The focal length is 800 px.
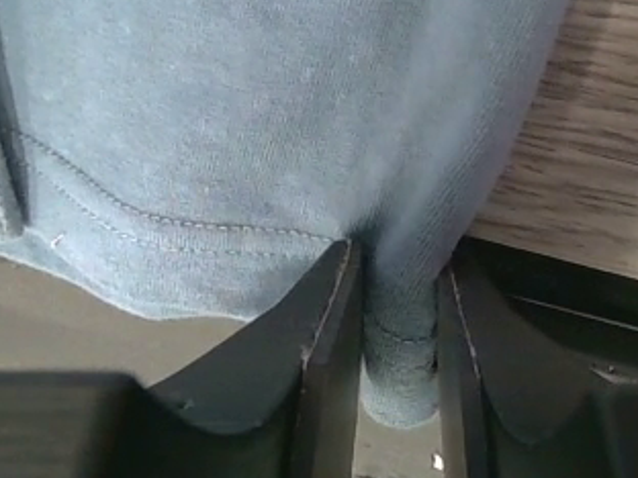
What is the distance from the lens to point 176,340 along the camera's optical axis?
18.5 centimetres

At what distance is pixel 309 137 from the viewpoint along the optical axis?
0.474 feet

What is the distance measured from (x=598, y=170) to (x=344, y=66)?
0.149ft

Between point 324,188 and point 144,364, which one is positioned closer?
point 324,188

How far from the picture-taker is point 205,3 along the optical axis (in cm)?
14.0

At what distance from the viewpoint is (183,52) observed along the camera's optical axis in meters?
0.15

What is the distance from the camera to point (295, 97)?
0.14 m

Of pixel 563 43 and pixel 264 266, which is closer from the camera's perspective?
pixel 563 43

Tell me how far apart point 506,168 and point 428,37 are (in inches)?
0.98

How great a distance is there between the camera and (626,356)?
0.14 meters

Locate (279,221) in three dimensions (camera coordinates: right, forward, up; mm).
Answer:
(-7, 154, 4)

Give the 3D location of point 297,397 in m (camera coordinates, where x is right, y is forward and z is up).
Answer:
(-0.002, 0.082, -0.016)

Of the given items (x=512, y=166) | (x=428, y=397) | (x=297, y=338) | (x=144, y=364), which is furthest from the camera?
(x=144, y=364)

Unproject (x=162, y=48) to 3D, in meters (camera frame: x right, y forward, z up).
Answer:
(-0.028, 0.148, 0.035)

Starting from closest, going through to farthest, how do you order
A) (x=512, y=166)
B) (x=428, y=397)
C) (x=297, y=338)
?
(x=297, y=338), (x=512, y=166), (x=428, y=397)

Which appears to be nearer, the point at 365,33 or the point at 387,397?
the point at 365,33

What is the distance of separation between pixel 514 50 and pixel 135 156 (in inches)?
3.10

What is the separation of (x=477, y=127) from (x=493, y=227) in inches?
0.78

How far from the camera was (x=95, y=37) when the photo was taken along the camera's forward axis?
0.15 m

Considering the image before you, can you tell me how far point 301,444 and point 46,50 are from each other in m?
0.11

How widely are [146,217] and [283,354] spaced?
0.08 m

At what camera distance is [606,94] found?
11.6 cm

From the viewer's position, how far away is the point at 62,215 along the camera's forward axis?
17.1 centimetres
